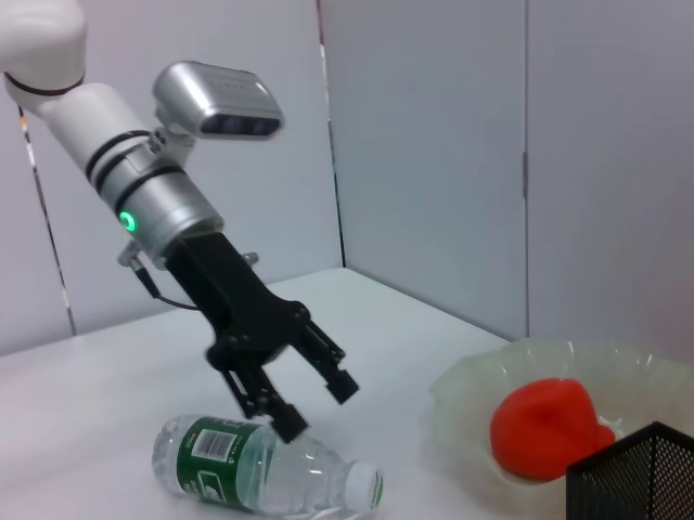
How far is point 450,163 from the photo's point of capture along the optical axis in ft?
2.465

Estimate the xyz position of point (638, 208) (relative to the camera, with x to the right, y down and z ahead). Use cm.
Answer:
(23.5, -4.4, 54.9)

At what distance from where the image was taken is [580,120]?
57.8 centimetres

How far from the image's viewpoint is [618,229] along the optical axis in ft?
1.874

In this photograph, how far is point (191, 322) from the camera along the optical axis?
87.9 cm

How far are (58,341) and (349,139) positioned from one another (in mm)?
478

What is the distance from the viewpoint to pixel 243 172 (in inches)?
36.77

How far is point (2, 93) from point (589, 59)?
63.9cm

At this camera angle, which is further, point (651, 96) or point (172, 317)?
point (172, 317)

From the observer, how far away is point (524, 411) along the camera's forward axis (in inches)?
19.05

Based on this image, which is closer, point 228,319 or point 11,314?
point 228,319

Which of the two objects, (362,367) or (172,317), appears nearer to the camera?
(362,367)

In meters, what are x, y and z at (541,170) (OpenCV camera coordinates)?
(0.179, -0.087, 0.631)

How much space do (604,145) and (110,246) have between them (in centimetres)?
62.4

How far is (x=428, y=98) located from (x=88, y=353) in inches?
20.15

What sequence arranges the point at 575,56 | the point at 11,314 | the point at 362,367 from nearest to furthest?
the point at 575,56
the point at 362,367
the point at 11,314

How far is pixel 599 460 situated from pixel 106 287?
0.711m

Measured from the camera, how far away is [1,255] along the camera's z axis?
2.654ft

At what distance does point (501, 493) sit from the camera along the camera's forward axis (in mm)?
469

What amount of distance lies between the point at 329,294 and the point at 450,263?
0.208m

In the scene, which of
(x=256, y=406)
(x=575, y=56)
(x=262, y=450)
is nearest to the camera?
(x=256, y=406)

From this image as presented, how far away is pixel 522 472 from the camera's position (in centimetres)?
48.8

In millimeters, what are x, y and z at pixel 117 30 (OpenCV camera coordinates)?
(-291, -284, 814)
